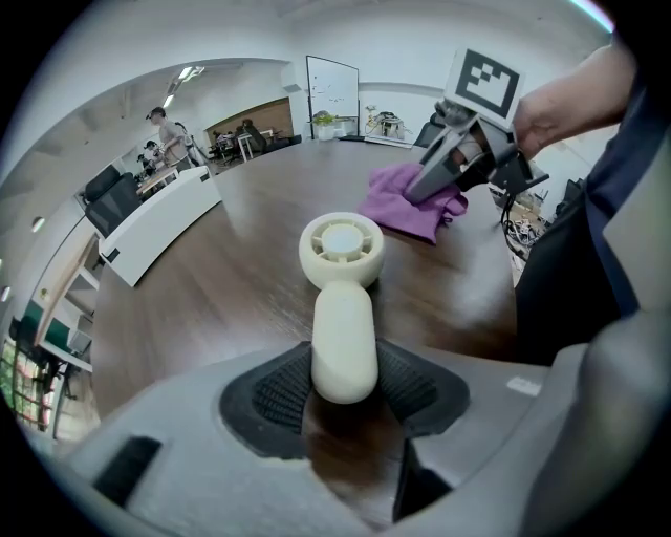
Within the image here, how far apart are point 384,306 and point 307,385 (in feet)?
0.28

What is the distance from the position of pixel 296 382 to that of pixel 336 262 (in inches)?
3.06

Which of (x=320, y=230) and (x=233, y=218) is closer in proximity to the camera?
(x=320, y=230)

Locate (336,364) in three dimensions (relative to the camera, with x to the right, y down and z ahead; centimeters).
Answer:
(-0.3, 5.5, 8.0)

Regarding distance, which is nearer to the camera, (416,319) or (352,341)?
(352,341)

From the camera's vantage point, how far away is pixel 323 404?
0.288 feet

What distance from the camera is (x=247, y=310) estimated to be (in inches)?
5.22

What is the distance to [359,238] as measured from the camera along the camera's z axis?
11.7 cm

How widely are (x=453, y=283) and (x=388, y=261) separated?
0.239ft

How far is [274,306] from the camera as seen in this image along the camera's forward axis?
13.6cm

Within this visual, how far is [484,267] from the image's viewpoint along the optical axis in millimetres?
155

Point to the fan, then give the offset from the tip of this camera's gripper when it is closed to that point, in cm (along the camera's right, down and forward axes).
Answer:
[342, 283], offset (-0.7, -4.1, -0.4)

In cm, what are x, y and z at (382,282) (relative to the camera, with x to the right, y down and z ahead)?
(4.0, 1.6, 14.9)

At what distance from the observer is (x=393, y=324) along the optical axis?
0.12 metres

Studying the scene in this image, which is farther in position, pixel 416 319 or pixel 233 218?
pixel 233 218

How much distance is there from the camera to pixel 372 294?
0.14 m

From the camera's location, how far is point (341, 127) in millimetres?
2186

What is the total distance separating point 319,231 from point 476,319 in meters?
0.16
